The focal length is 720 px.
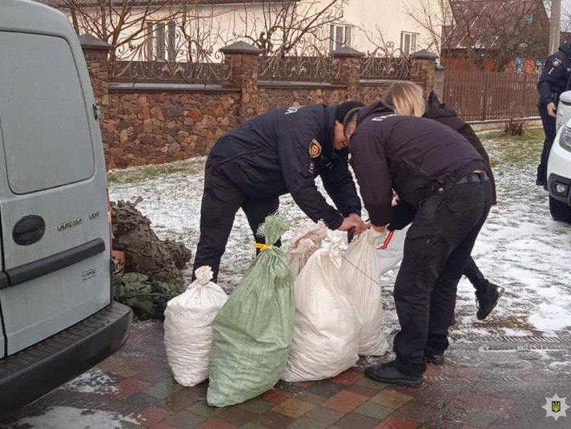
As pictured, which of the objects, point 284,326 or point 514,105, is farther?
point 514,105

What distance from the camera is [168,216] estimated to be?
26.3ft

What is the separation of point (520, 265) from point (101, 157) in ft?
13.3

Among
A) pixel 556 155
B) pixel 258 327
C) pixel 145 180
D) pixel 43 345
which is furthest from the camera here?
pixel 145 180

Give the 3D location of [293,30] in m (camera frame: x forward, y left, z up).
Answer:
(16.73, -0.19, 4.24)

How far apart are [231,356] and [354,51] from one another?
13000 mm

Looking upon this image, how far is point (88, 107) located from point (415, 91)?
5.76ft

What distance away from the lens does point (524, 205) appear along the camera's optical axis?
889 cm

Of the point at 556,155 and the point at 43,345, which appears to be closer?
the point at 43,345

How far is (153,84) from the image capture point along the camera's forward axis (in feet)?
38.6

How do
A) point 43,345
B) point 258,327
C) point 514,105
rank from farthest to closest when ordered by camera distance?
point 514,105, point 258,327, point 43,345

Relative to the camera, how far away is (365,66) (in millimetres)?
16761

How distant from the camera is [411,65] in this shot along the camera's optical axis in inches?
721

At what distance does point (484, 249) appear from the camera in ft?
22.0

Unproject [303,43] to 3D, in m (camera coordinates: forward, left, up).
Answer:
(16.82, -0.43, 3.97)

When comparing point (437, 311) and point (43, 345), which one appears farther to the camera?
point (437, 311)

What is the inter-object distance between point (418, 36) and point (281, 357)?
80.6 ft

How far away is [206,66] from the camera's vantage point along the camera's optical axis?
41.2 ft

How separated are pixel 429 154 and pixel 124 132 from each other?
27.7 ft

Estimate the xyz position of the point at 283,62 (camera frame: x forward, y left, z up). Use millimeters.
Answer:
(14223, 31, 2973)

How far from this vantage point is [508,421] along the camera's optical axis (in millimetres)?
3474

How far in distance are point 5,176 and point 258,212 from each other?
6.97ft

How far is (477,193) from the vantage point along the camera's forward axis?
3.60 m
